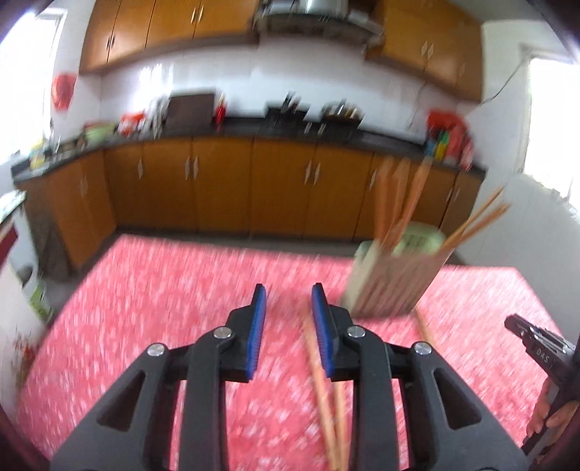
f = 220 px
Operator: Where along the depth axis is the spot at (339, 67), counting from the camera? A rough figure will do.
Robot: 5 ft
Operator: What's the z-distance of the spot at (422, 278) from the camera? A rough figure will do.
Robot: 1 ft
Operator: Depth to the spot at (249, 146), please. A rough figure will do.
Robot: 4 ft
Operator: What's the range from the camera to the spot at (335, 76)? A rough figure will do.
Robot: 5 ft
Operator: For the spot at (308, 402) and the spot at (430, 119), which is farther from the camera?
Robot: The spot at (430, 119)
